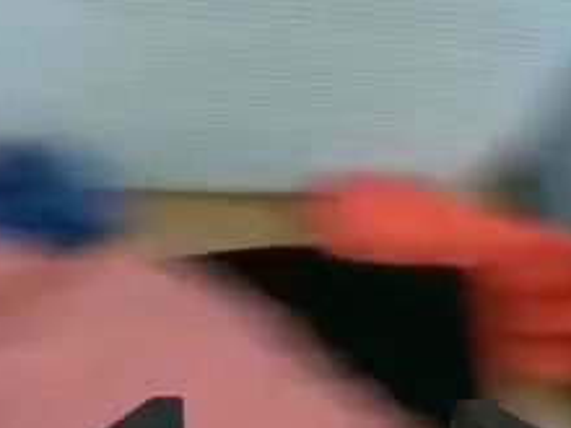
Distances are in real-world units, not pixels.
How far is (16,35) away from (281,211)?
148 millimetres

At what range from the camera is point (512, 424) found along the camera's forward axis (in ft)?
0.306

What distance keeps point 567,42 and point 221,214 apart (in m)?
0.157

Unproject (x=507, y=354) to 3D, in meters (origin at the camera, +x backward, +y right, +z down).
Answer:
(-0.366, 0.095, 0.061)

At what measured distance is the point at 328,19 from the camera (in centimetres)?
30.6

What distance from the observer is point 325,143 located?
365mm

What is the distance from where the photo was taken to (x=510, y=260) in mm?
368

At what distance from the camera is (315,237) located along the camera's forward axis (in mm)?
370

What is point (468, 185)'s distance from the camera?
1.341ft

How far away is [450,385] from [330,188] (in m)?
0.113

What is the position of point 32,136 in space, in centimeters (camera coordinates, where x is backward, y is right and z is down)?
(-33.1, -10.1, -3.1)

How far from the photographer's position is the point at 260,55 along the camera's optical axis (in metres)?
0.314

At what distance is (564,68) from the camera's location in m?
0.346

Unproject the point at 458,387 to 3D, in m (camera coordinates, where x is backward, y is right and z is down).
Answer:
(-0.306, 0.062, 0.063)

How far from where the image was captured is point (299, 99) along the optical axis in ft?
1.111

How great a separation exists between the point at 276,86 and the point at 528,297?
0.140 m

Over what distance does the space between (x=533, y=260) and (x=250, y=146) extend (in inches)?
5.09
